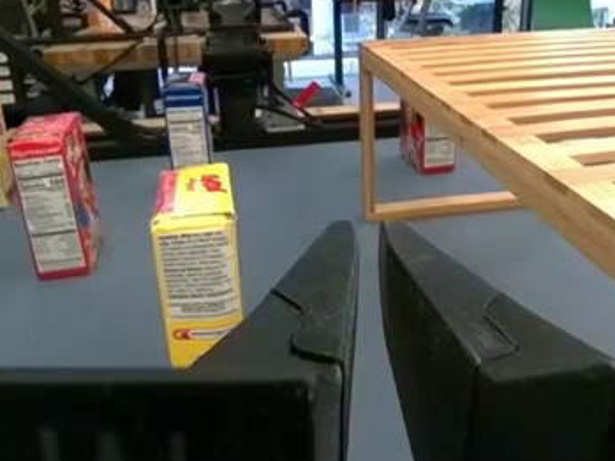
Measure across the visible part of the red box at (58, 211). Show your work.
Physical span ~ 13.3 cm
Edges: (40, 116), (71, 275)
Span in pixels = sqrt((71 - 40)**2 + (275 - 116)**2) = 162 px
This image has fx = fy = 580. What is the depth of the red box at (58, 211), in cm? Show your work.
Distance from the camera = focal length * physical span / span in pixels = 580 * 13.3 / 162 = 47.6 cm
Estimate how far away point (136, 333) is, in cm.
39.9
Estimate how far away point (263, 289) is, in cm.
44.5
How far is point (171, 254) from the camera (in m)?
0.285
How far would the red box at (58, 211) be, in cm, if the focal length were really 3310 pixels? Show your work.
Distance from the camera = focal length * physical span / span in pixels = 3310 * 13.3 / 162 = 271.7 cm
